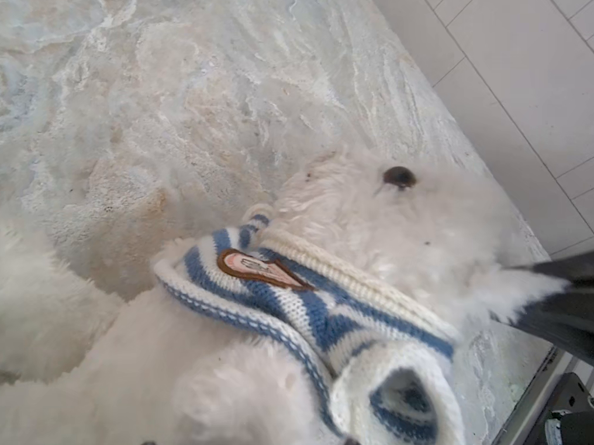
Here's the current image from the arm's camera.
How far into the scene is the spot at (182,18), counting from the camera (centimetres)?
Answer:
About 42cm from the camera.
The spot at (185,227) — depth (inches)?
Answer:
Roughly 12in.
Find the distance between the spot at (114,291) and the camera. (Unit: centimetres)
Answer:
26cm or so.
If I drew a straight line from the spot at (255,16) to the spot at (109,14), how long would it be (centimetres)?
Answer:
Estimated: 20cm.
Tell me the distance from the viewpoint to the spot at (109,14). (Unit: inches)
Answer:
14in.
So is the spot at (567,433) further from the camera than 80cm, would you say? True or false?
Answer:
False
